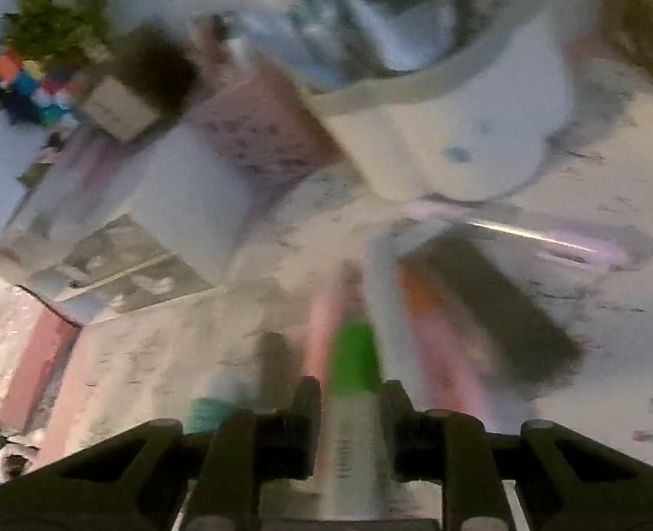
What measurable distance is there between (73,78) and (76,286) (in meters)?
0.19

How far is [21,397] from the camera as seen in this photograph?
1.775ft

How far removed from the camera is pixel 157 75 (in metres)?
0.32

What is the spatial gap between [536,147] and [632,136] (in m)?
0.06

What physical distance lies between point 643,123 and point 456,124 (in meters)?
0.11

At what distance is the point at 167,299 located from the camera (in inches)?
14.51

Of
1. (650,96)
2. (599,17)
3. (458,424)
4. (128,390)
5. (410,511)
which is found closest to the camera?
(458,424)

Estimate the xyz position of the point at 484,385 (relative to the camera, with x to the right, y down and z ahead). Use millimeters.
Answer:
(67, 51, 187)

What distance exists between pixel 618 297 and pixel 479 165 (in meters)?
0.09

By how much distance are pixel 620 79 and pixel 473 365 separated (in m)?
0.19

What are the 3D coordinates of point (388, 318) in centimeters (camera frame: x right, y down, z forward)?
(2.8, 2.4, 21.2)

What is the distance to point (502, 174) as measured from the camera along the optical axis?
0.742 feet

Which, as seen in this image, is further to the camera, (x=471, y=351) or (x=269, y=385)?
(x=269, y=385)

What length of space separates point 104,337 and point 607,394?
1.357ft

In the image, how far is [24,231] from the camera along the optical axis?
0.30 meters

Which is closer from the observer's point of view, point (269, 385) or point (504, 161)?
point (504, 161)

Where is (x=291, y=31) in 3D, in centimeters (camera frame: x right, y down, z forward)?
(-1.8, -11.3, 20.4)

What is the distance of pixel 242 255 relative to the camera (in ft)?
1.08

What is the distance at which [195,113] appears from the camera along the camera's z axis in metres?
0.33

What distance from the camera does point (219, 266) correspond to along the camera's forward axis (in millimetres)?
346

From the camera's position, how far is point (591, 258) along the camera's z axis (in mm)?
184

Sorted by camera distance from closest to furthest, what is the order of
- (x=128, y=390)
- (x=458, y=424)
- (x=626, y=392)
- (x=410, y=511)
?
(x=458, y=424) → (x=626, y=392) → (x=410, y=511) → (x=128, y=390)

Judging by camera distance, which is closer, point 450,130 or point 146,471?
point 146,471
